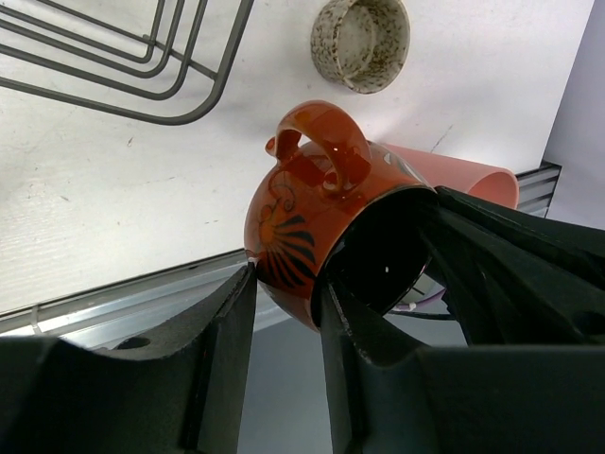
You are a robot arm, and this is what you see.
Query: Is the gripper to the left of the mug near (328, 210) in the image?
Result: yes
